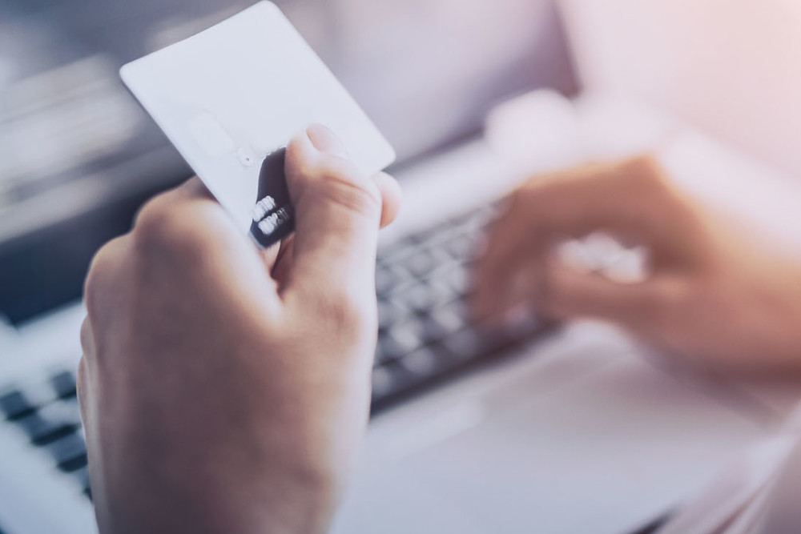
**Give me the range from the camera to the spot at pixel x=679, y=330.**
Around 61.4 cm.

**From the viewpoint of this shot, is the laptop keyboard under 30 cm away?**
No

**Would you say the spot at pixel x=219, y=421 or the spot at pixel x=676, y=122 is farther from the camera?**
It would be the spot at pixel x=676, y=122.

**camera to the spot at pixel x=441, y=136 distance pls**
Its depth is about 66.1 cm.

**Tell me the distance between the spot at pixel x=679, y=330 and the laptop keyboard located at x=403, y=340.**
The distance is about 13.5 cm.

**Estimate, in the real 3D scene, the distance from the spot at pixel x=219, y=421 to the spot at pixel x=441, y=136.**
Best guess: 29.2 cm.

